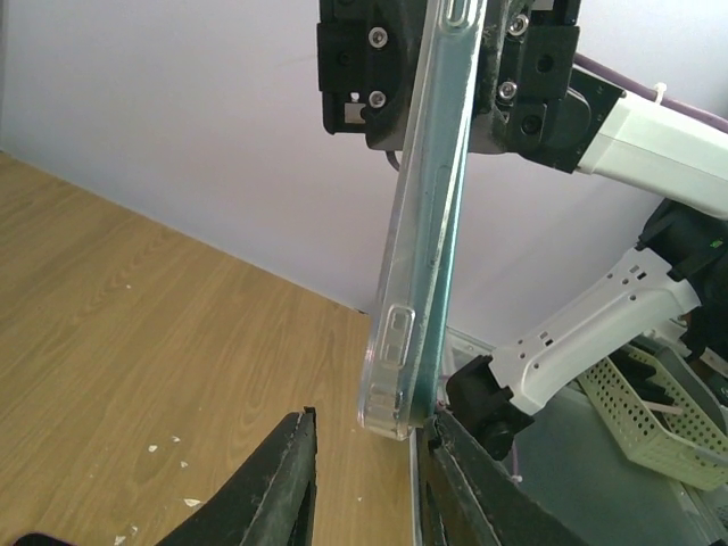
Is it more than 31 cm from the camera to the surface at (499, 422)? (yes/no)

yes

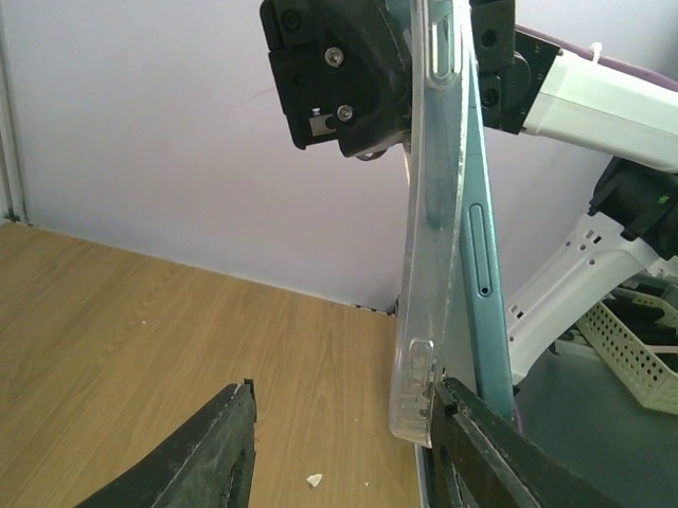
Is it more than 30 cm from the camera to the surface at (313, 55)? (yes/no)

no

